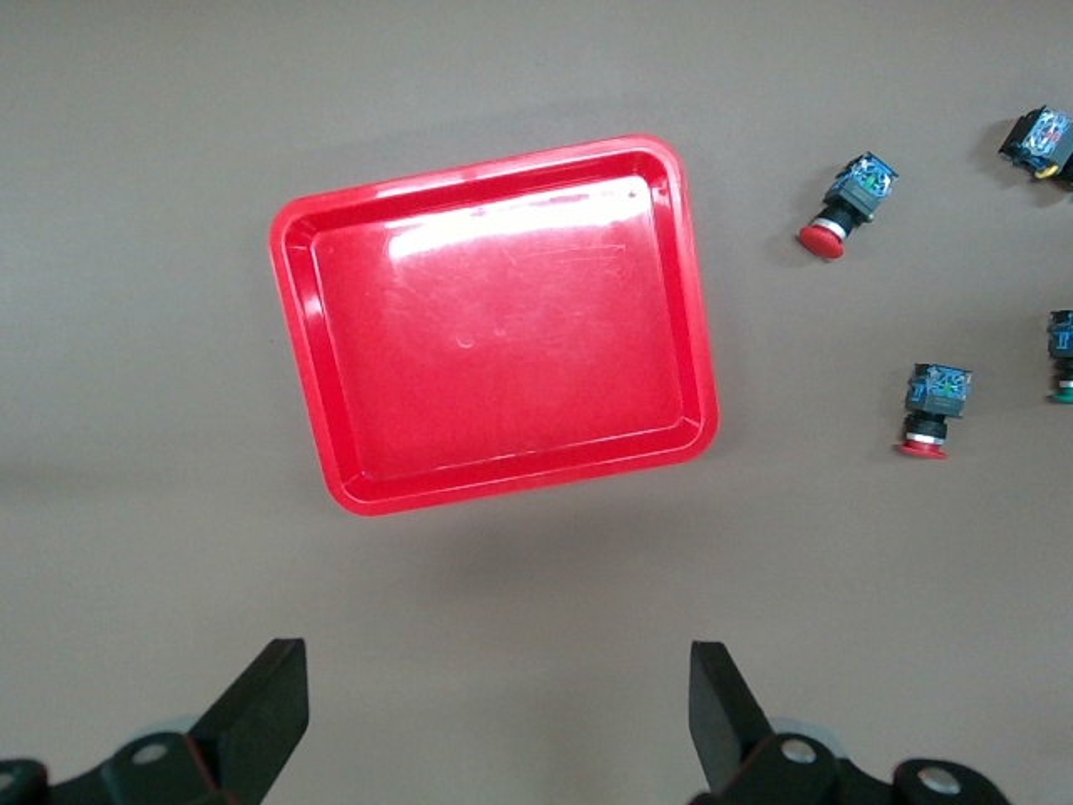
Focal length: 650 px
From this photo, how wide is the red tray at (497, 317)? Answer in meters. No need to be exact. approx. 0.33 m
